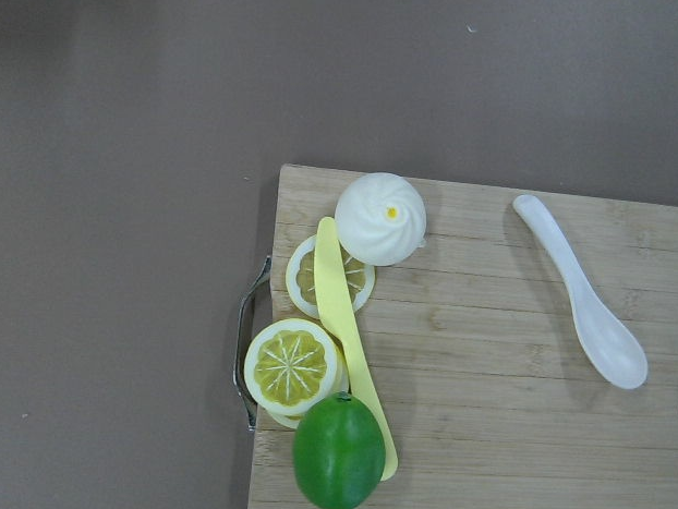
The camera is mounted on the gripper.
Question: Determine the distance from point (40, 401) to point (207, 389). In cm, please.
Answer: 10.5 cm

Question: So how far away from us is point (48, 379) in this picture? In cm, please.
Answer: 32.8 cm

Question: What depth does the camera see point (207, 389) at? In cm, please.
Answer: 33.9 cm

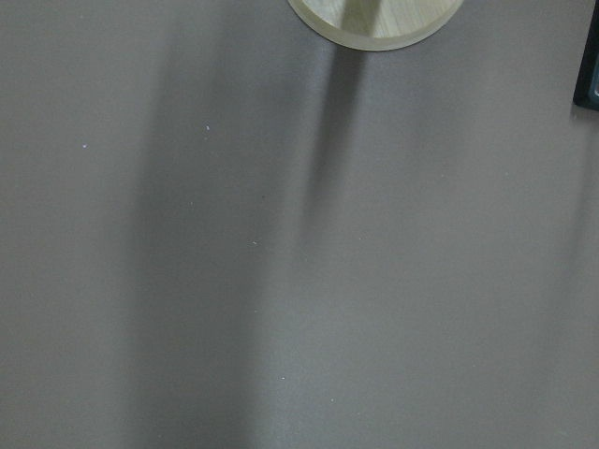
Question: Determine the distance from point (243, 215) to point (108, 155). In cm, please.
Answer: 10.9 cm

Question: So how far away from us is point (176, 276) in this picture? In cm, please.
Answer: 32.1 cm

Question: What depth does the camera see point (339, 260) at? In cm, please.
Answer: 32.2 cm

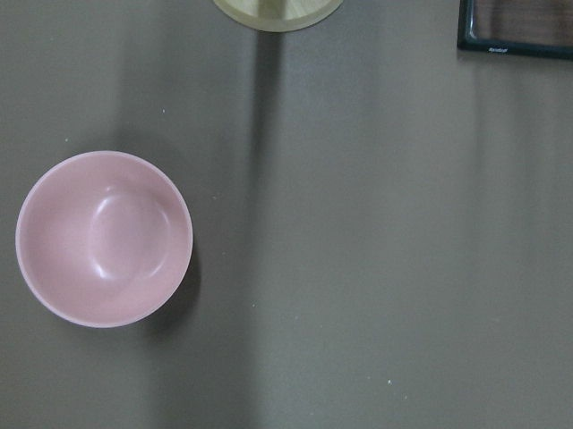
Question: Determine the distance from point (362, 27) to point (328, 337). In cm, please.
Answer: 28.2 cm

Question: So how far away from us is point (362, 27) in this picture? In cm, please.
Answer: 37.8 cm

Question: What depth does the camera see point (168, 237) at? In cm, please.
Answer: 36.9 cm

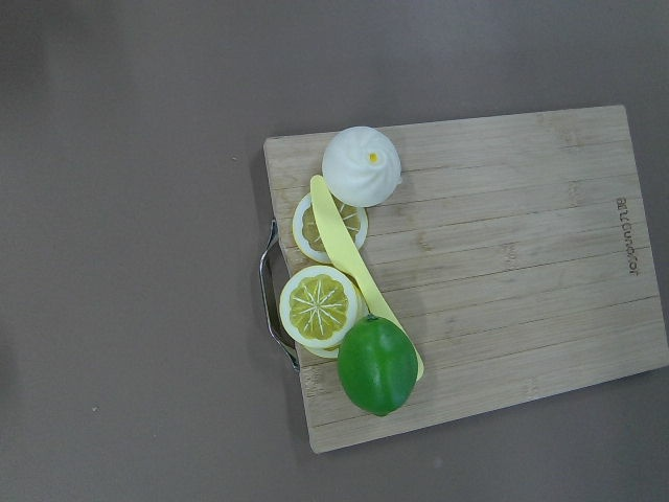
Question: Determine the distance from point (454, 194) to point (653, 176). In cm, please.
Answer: 20.9 cm

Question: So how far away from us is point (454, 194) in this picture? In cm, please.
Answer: 40.0 cm

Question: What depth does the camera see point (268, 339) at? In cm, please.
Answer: 37.3 cm

